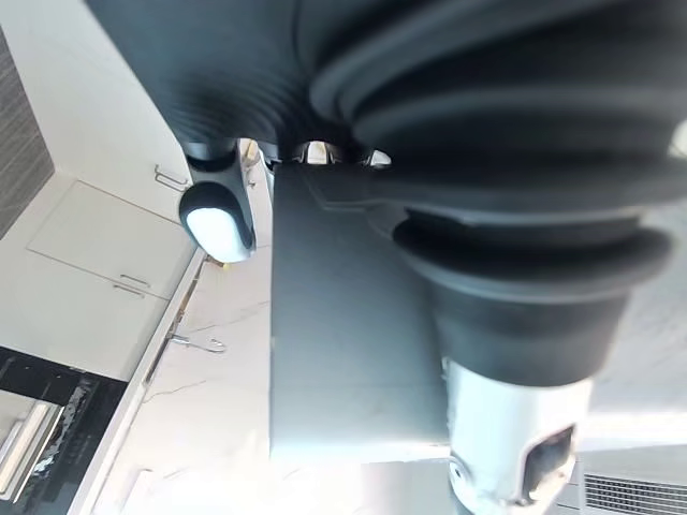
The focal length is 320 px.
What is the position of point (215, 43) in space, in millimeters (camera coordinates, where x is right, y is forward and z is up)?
(-25, 61, 41)

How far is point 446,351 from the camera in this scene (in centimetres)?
6.9

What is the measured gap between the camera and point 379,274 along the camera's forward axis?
0.079 m

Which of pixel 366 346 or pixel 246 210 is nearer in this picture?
pixel 366 346

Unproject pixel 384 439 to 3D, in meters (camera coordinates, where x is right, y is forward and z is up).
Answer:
(0.008, 0.075, -0.040)

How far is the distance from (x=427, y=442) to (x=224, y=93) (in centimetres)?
9.1

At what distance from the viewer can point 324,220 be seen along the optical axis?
8.1cm

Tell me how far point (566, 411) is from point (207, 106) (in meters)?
0.099

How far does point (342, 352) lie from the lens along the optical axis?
0.253ft

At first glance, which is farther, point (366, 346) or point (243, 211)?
point (243, 211)

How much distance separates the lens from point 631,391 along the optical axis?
2.98 inches

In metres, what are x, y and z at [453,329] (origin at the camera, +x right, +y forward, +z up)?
(0.020, 0.065, -0.013)

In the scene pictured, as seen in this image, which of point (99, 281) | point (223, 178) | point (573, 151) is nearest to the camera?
point (573, 151)

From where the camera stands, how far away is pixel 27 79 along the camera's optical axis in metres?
1.226

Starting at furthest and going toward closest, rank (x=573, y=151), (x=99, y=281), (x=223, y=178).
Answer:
(x=99, y=281) → (x=223, y=178) → (x=573, y=151)

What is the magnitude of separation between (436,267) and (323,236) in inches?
1.22

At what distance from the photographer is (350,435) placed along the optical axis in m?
0.075

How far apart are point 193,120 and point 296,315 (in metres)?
0.054

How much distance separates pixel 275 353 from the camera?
78 millimetres

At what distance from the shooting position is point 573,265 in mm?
52

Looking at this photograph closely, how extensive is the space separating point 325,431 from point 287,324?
26 mm

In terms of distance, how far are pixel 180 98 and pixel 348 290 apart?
0.059 metres

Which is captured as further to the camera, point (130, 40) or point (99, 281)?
point (99, 281)
